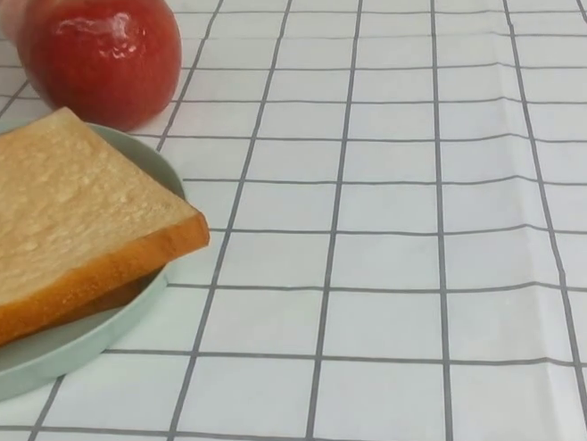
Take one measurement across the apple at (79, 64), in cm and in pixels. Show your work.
True size: about 7.8 cm
Endpoints: (22, 64), (181, 64)
Size in pixels = 181 - 22 = 159 px
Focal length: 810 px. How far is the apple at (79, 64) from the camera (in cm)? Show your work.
Depth = focal length * true size / size in pixels = 810 * 7.8 / 159 = 39.7 cm
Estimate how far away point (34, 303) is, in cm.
28.8
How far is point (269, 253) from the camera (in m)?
0.352
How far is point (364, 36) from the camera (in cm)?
50.3
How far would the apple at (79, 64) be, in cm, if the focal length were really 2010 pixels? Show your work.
Depth = focal length * true size / size in pixels = 2010 * 7.8 / 159 = 98.6 cm
